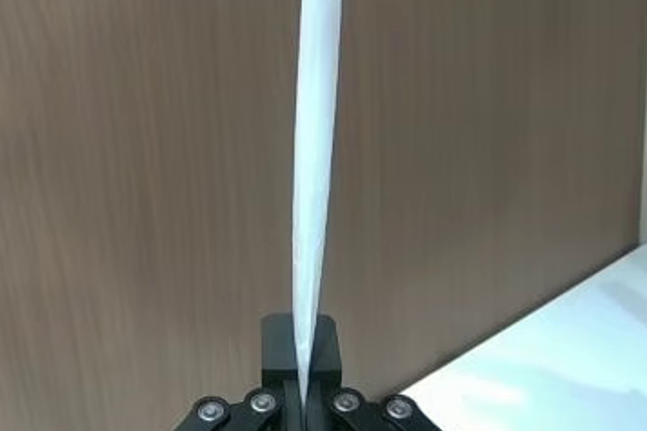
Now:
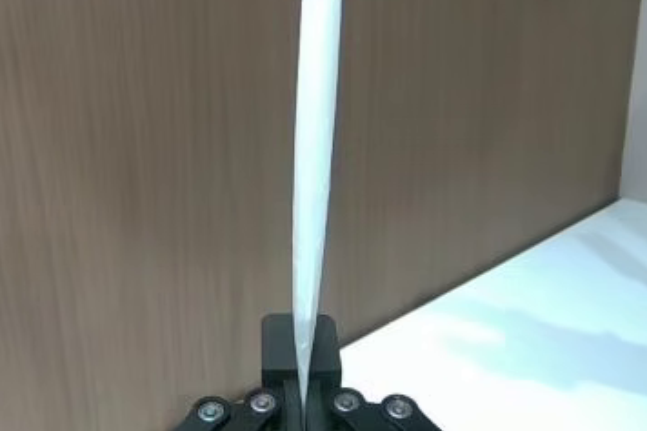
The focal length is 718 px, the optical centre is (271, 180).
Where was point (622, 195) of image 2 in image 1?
[644, 241]
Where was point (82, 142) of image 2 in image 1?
[103, 228]
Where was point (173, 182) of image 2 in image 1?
[191, 260]
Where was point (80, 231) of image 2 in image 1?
[103, 313]
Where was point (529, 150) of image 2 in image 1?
[545, 203]
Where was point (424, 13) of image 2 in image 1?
[431, 80]
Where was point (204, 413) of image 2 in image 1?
on the gripper
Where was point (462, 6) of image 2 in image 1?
[469, 70]
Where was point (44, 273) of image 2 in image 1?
[69, 356]
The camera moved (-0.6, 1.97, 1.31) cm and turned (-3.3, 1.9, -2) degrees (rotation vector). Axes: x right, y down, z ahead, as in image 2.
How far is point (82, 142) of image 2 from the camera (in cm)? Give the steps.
In image 1: (103, 228)
Lens distortion: small
With the camera's turn undone = (103, 228) rotated by (3.3, -1.9, 2) degrees = (77, 180)
Disparity in y = 180 - 142 = 38 px
Pixels from centre = 180 - 180 = 0 px
Depth = (focal length * move down - pixels from centre * move ahead) / disparity = (718 * 1.97 - 0 * 1.31) / 38 = (1414.46 - 0) / 38 = 1414.46 / 38 = 37.2 cm
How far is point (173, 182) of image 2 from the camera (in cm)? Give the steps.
In image 1: (191, 260)
Lens distortion: small
With the camera's turn undone = (191, 260) rotated by (3.3, -1.9, 2) degrees = (165, 215)
Disparity in y = 215 - 182 = 33 px
Pixels from centre = 215 - 180 = 35 px
Depth = (focal length * move down - pixels from centre * move ahead) / disparity = (718 * 1.97 - 35 * 1.31) / 33 = (1414.46 - 45.85) / 33 = 1368.61 / 33 = 41.5 cm
